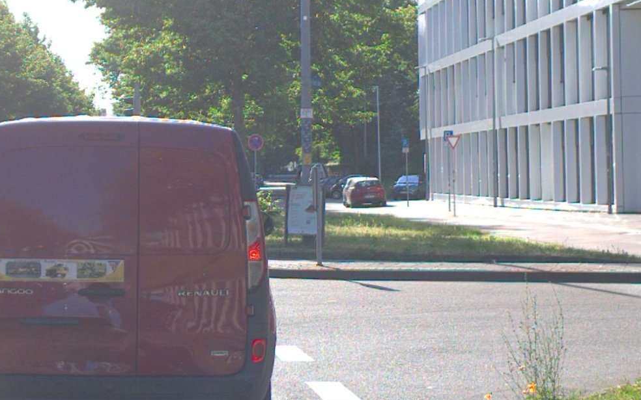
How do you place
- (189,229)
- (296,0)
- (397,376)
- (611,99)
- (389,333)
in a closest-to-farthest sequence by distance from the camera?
(189,229)
(397,376)
(389,333)
(296,0)
(611,99)

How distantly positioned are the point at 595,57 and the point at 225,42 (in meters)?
29.4

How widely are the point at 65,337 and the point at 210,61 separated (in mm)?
45452

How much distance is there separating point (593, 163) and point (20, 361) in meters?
68.6

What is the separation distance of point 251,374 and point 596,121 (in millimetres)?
68356

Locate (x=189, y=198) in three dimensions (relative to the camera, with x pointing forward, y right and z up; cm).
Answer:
(1103, -65, 1)

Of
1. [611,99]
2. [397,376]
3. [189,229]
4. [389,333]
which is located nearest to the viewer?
[189,229]

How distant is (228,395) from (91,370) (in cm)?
68

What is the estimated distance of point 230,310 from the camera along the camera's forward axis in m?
11.0

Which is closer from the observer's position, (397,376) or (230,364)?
(230,364)

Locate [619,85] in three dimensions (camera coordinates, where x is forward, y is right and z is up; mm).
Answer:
(73140, 9694, 3711)

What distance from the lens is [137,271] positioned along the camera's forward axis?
36.0ft

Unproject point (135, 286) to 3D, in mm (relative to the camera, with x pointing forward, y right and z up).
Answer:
(10987, -912, -425)

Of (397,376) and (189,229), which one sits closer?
(189,229)

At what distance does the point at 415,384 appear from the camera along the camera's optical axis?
51.9 ft

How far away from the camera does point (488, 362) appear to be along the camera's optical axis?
693 inches

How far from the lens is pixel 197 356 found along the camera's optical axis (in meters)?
11.0

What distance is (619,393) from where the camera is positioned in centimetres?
1438

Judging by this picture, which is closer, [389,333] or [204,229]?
[204,229]

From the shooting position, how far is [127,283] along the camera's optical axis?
11.0m

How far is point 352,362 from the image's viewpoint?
57.1 ft

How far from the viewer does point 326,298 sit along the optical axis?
2415 cm

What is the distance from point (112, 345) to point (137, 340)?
0.13 m
